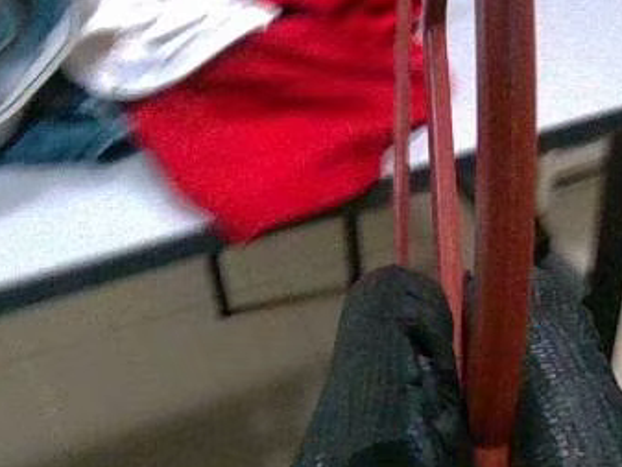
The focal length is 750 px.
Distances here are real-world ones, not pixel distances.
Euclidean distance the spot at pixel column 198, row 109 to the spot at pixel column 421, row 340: 34 cm.
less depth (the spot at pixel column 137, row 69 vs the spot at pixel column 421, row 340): The spot at pixel column 421, row 340.
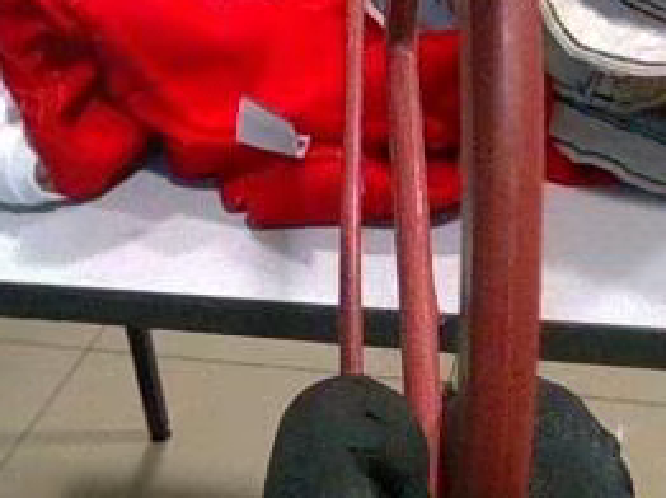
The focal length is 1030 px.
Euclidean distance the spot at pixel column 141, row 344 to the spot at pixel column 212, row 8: 87 cm.
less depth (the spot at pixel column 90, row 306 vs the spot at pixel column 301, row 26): The spot at pixel column 90, row 306.
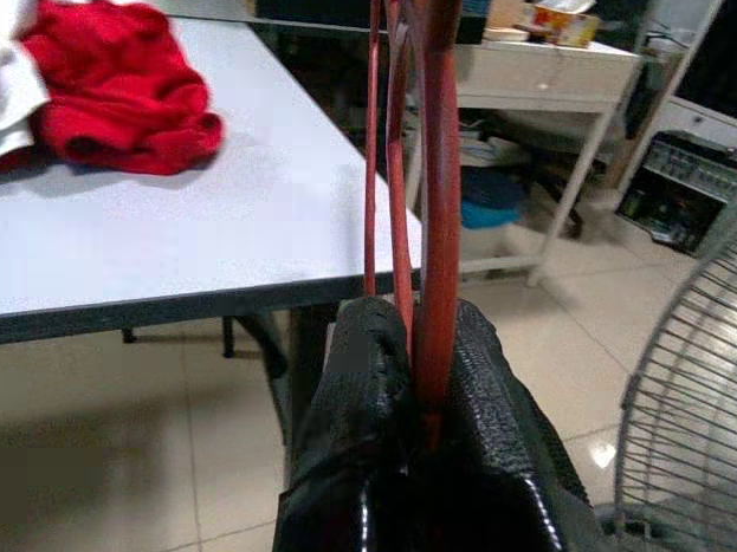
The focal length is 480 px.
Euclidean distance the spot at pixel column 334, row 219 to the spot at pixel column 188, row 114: 13 cm.
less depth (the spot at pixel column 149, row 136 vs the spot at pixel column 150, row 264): The spot at pixel column 150, row 264.
